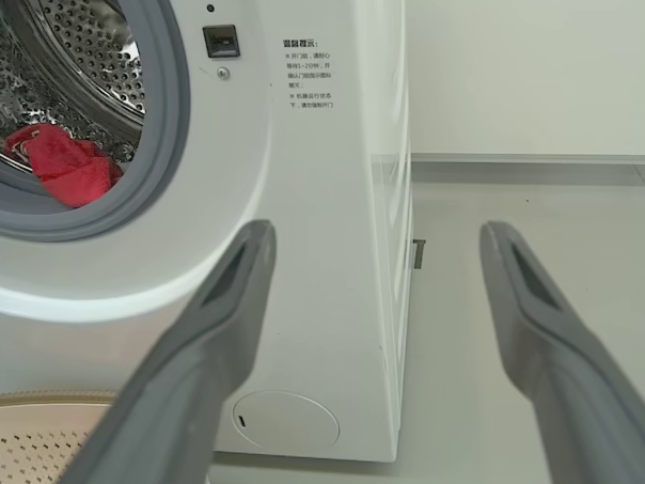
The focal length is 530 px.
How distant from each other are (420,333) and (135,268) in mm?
423

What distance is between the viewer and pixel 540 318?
0.299 feet

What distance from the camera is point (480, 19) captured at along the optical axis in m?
0.843

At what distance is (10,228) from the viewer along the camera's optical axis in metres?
0.470

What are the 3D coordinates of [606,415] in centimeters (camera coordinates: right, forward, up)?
(4.0, 7.3, -2.4)

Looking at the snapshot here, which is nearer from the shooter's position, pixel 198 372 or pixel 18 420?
pixel 198 372

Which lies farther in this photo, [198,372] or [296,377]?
[296,377]

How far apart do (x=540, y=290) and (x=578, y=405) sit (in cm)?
2.8

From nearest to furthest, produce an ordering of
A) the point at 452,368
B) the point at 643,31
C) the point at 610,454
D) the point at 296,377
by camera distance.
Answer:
1. the point at 610,454
2. the point at 296,377
3. the point at 452,368
4. the point at 643,31

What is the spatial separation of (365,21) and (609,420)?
0.975ft

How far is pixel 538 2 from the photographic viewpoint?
0.811m

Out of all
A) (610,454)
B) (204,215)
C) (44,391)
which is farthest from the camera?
(44,391)

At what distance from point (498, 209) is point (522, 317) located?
37.29 inches

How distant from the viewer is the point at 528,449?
584 millimetres

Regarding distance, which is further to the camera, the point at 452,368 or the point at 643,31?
the point at 643,31

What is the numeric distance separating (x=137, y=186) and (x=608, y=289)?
2.273 feet

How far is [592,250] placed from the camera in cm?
85.8

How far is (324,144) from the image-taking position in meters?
0.355

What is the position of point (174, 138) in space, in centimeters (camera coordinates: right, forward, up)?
(-10.8, 38.8, 7.7)

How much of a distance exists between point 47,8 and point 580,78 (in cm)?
83.0

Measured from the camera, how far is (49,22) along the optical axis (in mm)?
738

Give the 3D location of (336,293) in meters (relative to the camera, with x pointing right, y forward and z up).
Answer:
(0.010, 0.432, -0.040)

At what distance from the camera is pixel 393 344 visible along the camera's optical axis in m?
0.513
